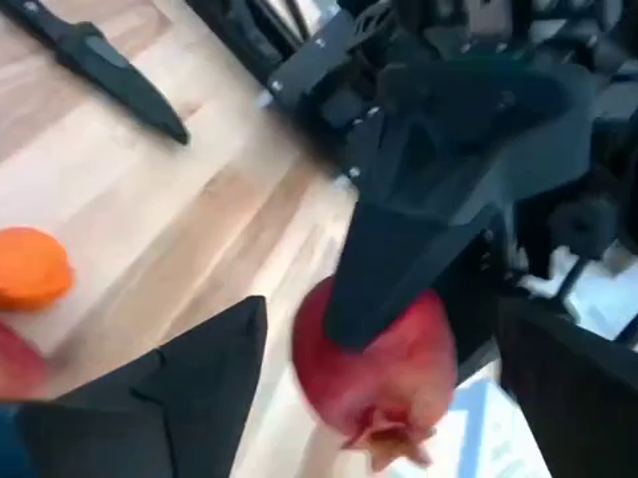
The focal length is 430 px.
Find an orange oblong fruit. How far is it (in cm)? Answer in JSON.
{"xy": [20, 263], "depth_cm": 20.8}
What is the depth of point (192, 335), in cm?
8.1
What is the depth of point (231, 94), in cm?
37.6
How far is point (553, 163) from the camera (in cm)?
10.8
